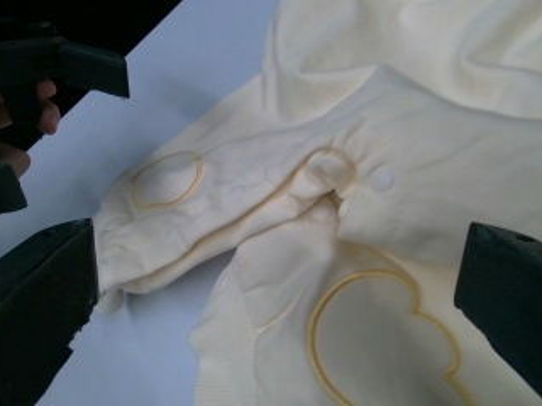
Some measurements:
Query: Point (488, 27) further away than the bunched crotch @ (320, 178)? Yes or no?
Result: Yes
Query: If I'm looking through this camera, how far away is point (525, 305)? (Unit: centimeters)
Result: Estimated at 7.5 cm.
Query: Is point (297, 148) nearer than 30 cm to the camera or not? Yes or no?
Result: Yes
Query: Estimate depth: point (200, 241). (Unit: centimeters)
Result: 18.3 cm from the camera.
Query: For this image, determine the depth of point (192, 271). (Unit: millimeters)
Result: Maybe 219 mm.
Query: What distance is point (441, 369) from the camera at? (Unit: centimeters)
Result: 12.8 cm from the camera.
